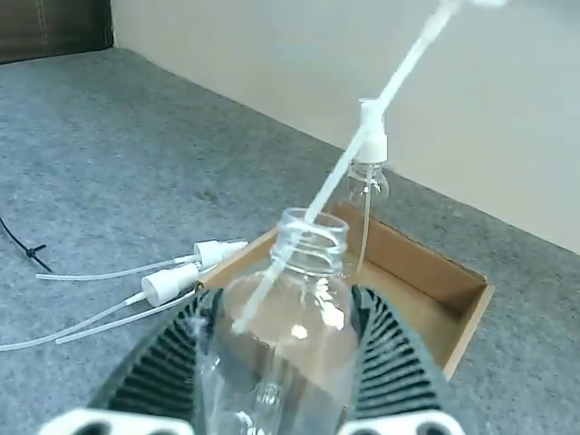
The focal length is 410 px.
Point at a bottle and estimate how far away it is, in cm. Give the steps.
Pixel: (276, 378)
Edge pixels: (214, 321), (358, 321)
Size in the image = 358 − 214 = 144 px
True size ≈ 3.8 cm
Depth = focal length × true size / size in the image = 410 × 3.8 / 144 = 10.8 cm
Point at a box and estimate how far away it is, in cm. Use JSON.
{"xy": [441, 298], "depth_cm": 32.9}
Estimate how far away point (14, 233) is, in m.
0.324
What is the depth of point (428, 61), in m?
0.433
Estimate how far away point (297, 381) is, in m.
0.103
